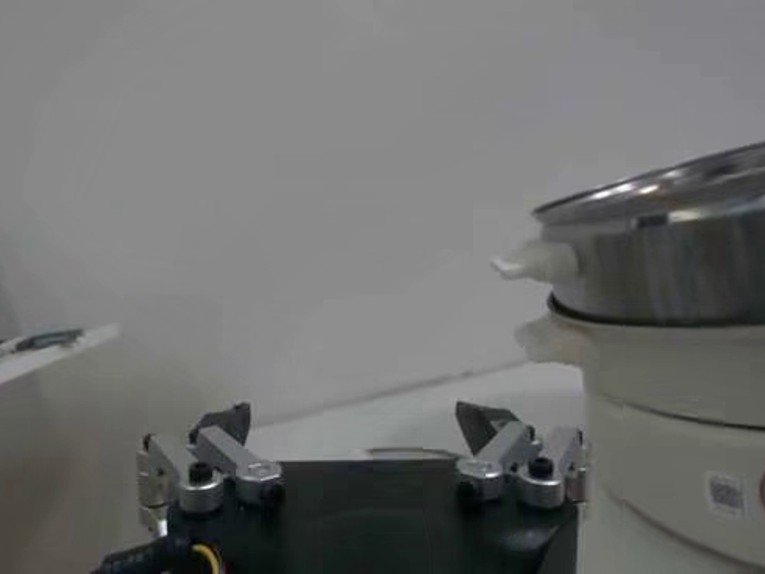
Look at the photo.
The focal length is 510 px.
What would the cream-white oblong handle at (544,262) measure tip to tip? No need to be exact. Use a full sentence.
Taking its longest dimension, the cream-white oblong handle at (544,262) measures about 54 mm.
What's the distance from my viewpoint to the cream-white oblong handle at (544,262)? No need to be exact. Use a full sentence.
Measured from the camera, the cream-white oblong handle at (544,262) is 337 mm away.
